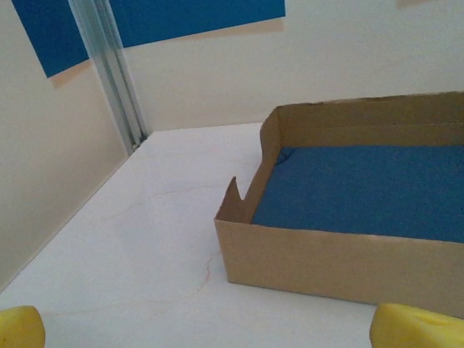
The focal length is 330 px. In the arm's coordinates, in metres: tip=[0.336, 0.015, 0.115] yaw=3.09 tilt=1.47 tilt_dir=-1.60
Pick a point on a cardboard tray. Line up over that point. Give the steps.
Cardboard tray: at (350, 200)
Where the gripper would land: below the image
Gap right in the image ≈ 0.111 m
Gap up in the image ≈ 0.179 m
Image right, in the arm's axes = (cos(yaw), sin(yaw)) = (cos(3.09), sin(3.09)) = (-0.999, 0.052)
Image up, in the arm's axes = (-sin(yaw), cos(yaw)) = (-0.052, -0.999)
Move = gap right · image right + gap up · image up = 0.111 · (-0.999, 0.052) + 0.179 · (-0.052, -0.999) = (-0.120, -0.173) m
New position = tip + move = (0.336, 0.015) + (-0.120, -0.173) = (0.216, -0.158) m
Distance to move = √((-0.120)² + (-0.173)²) = 0.211 m
Lined up already (within 0.02 m)? 0.211 ≥ 0.02, so no
